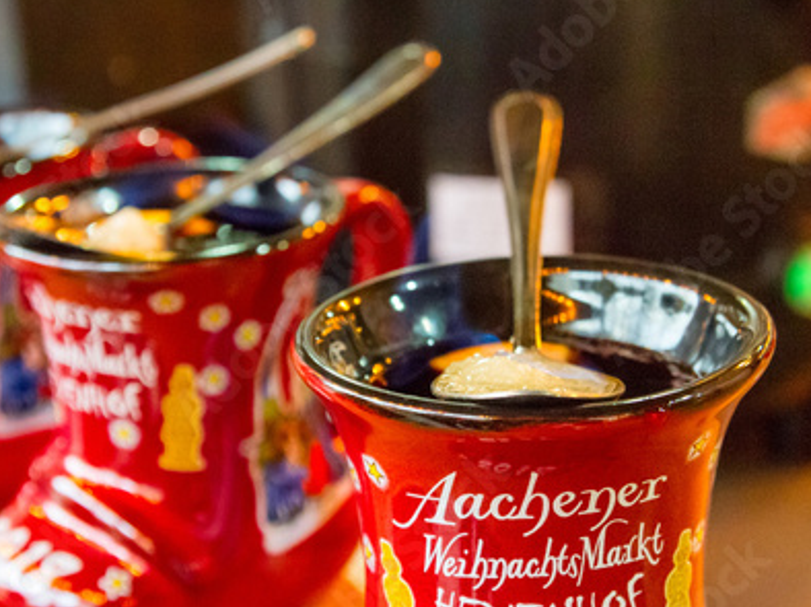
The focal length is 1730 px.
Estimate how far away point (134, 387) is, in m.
0.412
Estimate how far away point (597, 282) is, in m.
0.361
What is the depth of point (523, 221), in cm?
35.7
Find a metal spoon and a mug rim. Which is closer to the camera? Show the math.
Metal spoon: pixel (276, 155), depth ≈ 43.3 cm
Mug rim: pixel (550, 412), depth ≈ 29.9 cm
Compare the depths: 29.9 < 43.3
Closer to the camera: mug rim
